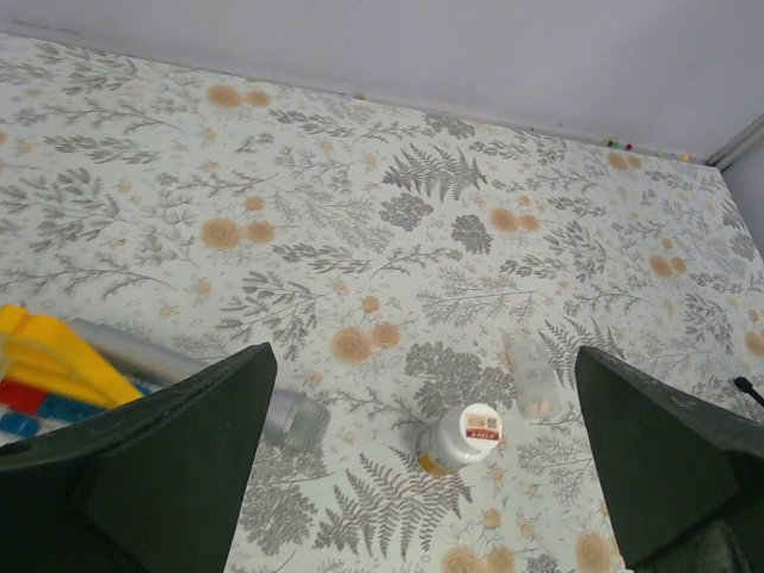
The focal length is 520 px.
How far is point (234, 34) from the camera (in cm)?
61.5
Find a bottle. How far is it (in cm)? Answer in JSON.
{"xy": [458, 441], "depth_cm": 42.3}
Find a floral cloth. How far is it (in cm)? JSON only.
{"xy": [219, 211], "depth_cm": 55.4}
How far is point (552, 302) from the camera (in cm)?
66.0
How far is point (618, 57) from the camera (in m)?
0.733
